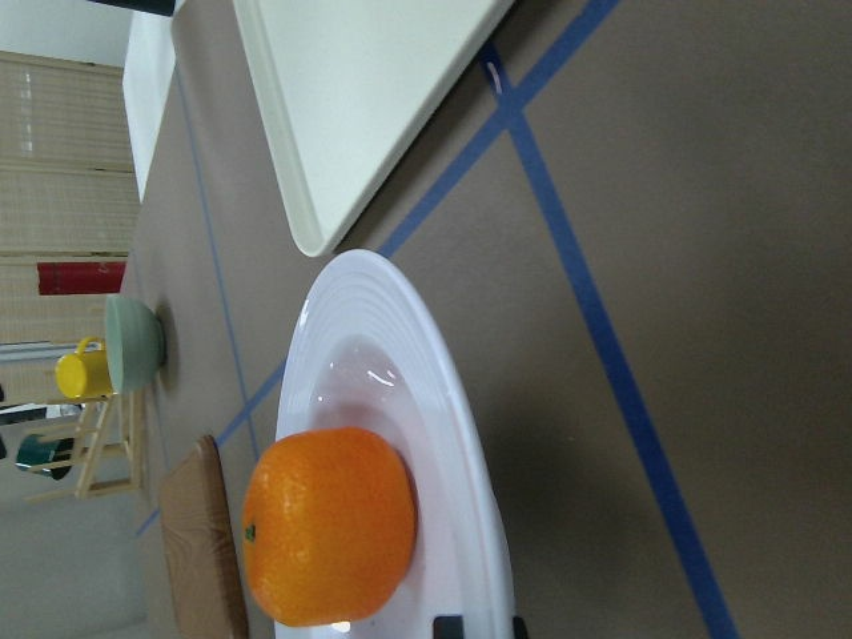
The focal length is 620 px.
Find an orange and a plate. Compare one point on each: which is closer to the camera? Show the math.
Orange: pixel (329, 515), depth ≈ 19.0 cm
Plate: pixel (370, 366), depth ≈ 21.8 cm
Comparison: 19.0 < 21.8
Answer: orange
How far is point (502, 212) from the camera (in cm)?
25.3
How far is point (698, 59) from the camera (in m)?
0.178
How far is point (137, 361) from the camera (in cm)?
79.2
